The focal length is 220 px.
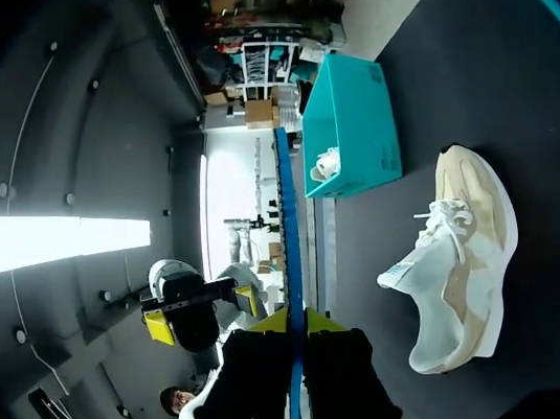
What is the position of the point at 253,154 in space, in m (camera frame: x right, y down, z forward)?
(-0.608, -1.275, 4.922)

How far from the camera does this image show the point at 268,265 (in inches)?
175.94

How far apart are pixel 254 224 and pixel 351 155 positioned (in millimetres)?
1479

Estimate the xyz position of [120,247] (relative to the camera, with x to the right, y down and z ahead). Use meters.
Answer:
(-1.557, 0.322, 1.708)

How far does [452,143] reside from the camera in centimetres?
24.2

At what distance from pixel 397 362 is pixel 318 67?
3.880 meters

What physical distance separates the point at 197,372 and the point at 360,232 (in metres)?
6.500

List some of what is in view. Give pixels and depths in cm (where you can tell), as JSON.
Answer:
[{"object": "shoe", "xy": [462, 273], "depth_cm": 15.0}, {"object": "insole", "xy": [292, 273]}]

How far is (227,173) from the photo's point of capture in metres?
4.940

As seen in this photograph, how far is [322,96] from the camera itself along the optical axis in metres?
0.591

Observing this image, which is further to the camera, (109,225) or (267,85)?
(267,85)

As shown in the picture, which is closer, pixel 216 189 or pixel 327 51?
pixel 327 51

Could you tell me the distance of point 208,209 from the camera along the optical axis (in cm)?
495.6

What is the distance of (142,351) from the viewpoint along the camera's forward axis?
2695mm

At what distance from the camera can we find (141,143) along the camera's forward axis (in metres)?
3.465

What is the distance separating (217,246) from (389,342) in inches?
191.42

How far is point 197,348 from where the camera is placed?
249 millimetres

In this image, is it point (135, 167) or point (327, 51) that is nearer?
point (327, 51)
